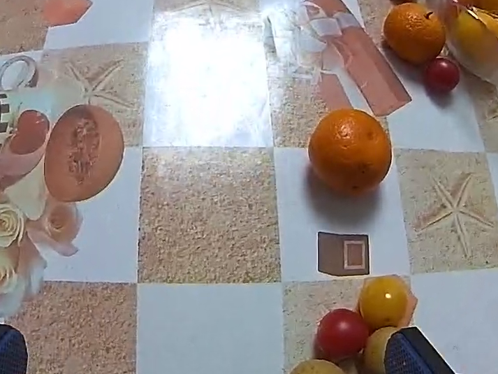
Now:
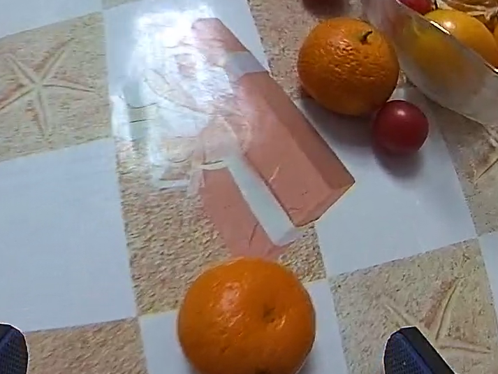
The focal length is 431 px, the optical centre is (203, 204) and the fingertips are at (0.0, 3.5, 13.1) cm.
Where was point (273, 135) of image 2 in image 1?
[365, 63]
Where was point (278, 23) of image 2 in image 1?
[371, 2]
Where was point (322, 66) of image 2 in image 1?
[401, 26]
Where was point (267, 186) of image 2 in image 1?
[359, 89]
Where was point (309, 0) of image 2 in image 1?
out of view
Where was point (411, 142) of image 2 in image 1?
[448, 83]
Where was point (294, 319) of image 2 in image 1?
[382, 143]
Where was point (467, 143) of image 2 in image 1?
[483, 99]
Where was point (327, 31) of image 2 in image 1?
[404, 8]
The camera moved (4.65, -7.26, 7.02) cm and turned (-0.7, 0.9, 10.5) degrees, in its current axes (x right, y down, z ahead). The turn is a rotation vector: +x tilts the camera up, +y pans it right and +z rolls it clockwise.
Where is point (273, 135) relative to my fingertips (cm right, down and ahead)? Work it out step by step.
Same point in image 1: (365, 63)
Lens distortion: too large to triangulate
Depth ≈ 15.3 cm
Right of the camera = (x - centre x) × depth / focal length = (273 - 203) × 15.3 / 431 = 2.5 cm
Down from the camera = (y - centre y) × depth / focal length = (135 - 204) × 15.3 / 431 = -2.4 cm
Offset = (right, down, depth) - fingertips = (2.5, -2.4, 15.3) - (0.0, 3.5, 13.1) = (2.5, -5.9, 2.2) cm
Would closing now pinch that exact spot? no
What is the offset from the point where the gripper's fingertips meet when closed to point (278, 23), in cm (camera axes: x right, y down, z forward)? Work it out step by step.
Same point in image 1: (371, 2)
Lens distortion: too large to triangulate
Depth ≈ 16.9 cm
Right of the camera ≈ 3.2 cm
Down from the camera ≈ -7.6 cm
Offset = (right, down, depth) - fingertips = (3.2, -7.6, 16.9) - (0.0, 3.5, 13.1) = (3.2, -11.1, 3.8) cm
Would closing now pinch that exact spot? no
